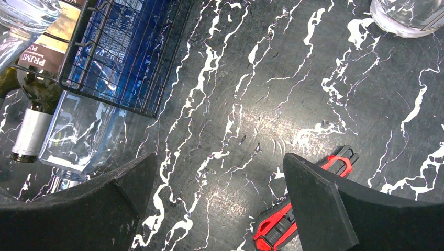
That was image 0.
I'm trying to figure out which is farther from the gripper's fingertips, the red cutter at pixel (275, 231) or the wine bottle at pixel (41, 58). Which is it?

the wine bottle

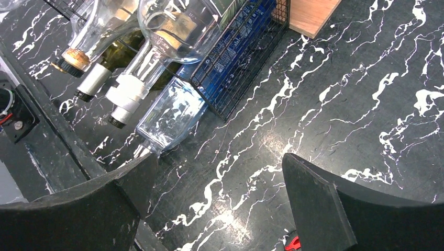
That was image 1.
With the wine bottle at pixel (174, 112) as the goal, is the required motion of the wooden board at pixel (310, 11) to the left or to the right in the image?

left

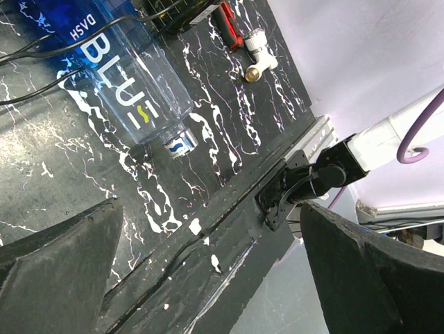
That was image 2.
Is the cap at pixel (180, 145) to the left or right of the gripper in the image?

left

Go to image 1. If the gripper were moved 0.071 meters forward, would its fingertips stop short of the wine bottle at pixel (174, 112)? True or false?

true

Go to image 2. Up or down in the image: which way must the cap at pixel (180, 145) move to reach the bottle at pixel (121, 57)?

up

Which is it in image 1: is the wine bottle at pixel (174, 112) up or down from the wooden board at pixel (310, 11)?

down

